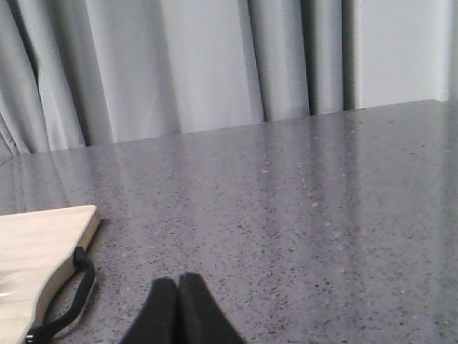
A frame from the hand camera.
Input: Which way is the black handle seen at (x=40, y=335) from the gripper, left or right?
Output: Left.
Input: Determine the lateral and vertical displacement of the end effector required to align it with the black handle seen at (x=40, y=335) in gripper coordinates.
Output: 0.081 meters to the left; 0.104 meters down.
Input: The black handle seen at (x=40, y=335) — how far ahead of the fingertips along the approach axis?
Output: Approx. 0.122 meters.
